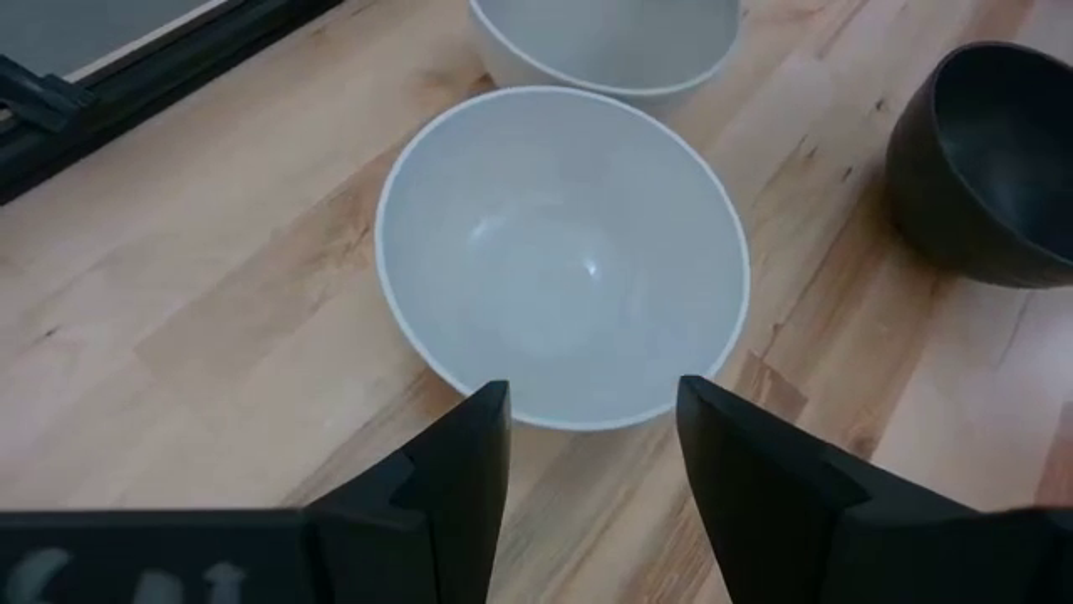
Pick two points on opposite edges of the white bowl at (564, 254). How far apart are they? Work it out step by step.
True size: about 15.0 cm
Edge pixels: (389, 176), (735, 338)
Size in pixels = sqrt((735 - 389)^2 + (338 - 176)^2) = 382 px
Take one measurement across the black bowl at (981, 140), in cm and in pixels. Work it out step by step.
True size: about 13.6 cm
Edge pixels: (979, 44), (979, 279)
Size in pixels = 279 - 44 = 235 px
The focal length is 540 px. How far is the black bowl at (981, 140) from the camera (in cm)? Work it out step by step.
Distance from the camera = focal length * true size / size in pixels = 540 * 13.6 / 235 = 31.3 cm
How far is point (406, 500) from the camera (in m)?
0.060
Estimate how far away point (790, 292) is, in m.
0.314
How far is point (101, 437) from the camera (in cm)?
22.1
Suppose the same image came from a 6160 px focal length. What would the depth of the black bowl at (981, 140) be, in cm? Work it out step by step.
Distance from the camera = focal length * true size / size in pixels = 6160 * 13.6 / 235 = 356.5 cm
